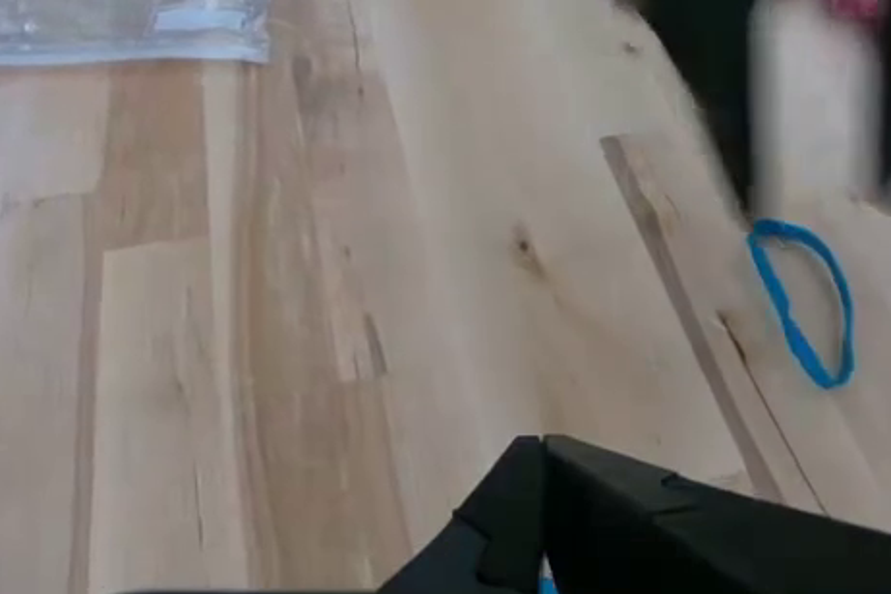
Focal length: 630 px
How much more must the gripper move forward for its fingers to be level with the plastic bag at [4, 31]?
26.0 centimeters

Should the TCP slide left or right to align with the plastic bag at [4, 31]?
Left

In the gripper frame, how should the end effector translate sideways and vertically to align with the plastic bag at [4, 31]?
Left by 25.5 centimeters / up by 9.8 centimeters

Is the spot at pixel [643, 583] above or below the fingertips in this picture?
Below

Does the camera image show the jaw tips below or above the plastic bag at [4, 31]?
Below

